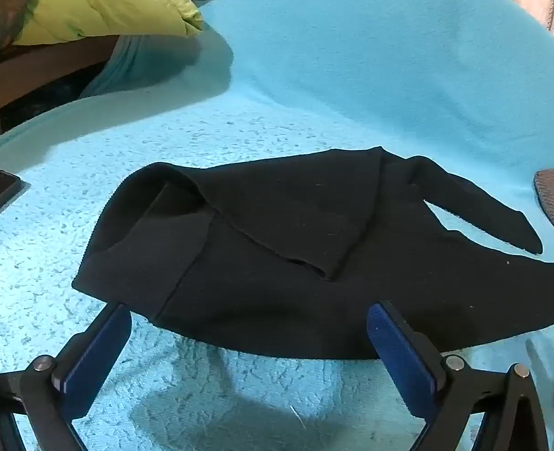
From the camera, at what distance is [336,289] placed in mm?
170

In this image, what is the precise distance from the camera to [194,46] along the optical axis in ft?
1.566

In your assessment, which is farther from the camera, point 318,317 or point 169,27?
point 169,27

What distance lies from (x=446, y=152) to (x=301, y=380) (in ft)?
1.888

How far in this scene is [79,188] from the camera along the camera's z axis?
0.209 m

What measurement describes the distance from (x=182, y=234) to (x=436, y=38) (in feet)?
1.976

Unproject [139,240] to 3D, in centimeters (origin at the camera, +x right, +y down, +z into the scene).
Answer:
(-8.5, 0.9, 16.0)

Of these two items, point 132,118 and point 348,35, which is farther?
point 348,35

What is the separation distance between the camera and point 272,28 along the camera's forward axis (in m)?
0.451

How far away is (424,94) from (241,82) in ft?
1.238

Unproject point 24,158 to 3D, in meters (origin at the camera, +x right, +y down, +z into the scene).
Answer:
(-0.293, -0.080, 0.225)

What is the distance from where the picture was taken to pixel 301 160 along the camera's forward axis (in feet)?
0.833

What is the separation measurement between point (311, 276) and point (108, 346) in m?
0.124

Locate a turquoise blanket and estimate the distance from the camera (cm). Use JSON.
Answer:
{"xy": [354, 83], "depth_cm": 48.7}

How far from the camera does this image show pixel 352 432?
0.370 ft

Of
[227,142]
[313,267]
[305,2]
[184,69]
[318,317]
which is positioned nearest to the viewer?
[318,317]

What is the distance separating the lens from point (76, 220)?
17.9 centimetres

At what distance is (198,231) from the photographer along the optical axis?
0.176m
